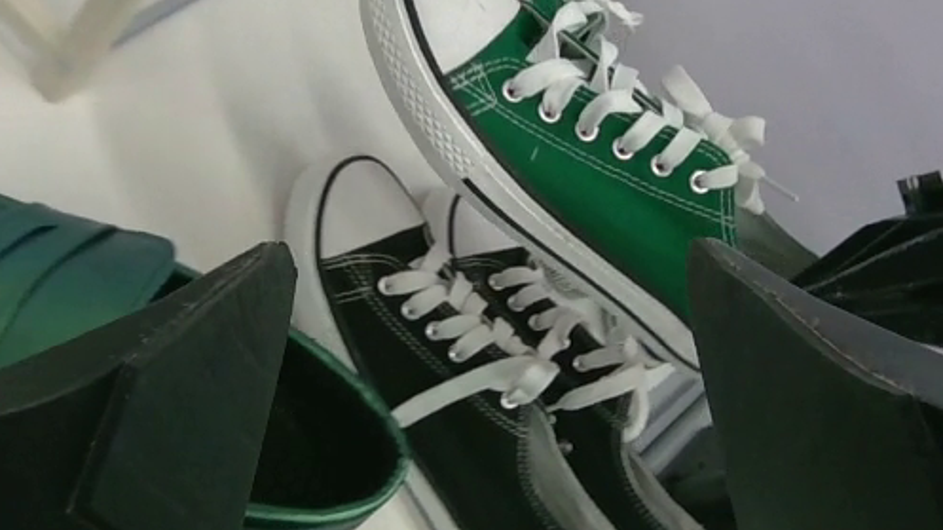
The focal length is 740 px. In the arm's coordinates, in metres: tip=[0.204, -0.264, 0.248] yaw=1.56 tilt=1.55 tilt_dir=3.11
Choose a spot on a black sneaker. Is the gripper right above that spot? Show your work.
Black sneaker: at (517, 529)
Spot straight below the gripper: (82, 487)
Gap right in the image ≈ 0.188 m
Gap up in the image ≈ 0.008 m, after correcting for the viewing angle (in raw pixels, the point is below the landing spot)
Image right, in the arm's axes = (cos(yaw), sin(yaw)) = (cos(1.56), sin(1.56)) = (0.011, 1.000)
Image up, in the arm's axes = (-sin(yaw), cos(yaw)) = (-1.000, 0.011)
Move = gap right · image right + gap up · image up = 0.188 · (0.011, 1.000) + 0.008 · (-1.000, 0.011) = (-0.006, 0.188) m
New position = tip + move = (0.204, -0.264) + (-0.006, 0.188) = (0.198, -0.076) m
Distance to move = √((-0.006)² + 0.188²) = 0.188 m
Lined up (within 0.02 m)? 0.188 ≥ 0.02, so no
